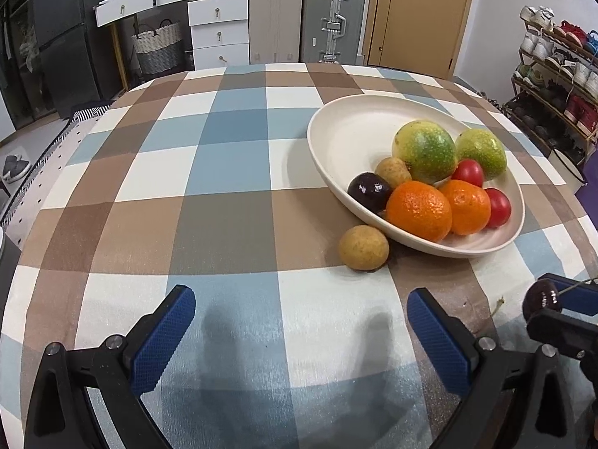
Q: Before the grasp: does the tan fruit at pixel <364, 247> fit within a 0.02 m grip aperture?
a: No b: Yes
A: a
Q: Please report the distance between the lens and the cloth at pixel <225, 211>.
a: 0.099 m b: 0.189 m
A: b
